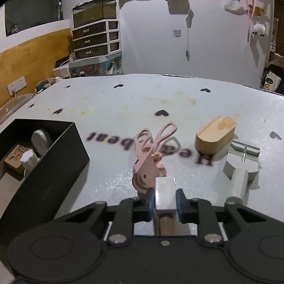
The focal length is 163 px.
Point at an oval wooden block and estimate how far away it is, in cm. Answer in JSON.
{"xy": [216, 136], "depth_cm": 22.5}
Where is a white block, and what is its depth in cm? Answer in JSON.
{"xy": [165, 190], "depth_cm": 14.0}
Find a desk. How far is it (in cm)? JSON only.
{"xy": [141, 104], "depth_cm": 34.8}
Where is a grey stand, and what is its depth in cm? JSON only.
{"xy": [242, 166], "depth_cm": 18.6}
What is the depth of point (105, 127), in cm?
29.0
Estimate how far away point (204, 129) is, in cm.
23.6
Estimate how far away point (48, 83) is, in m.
0.893
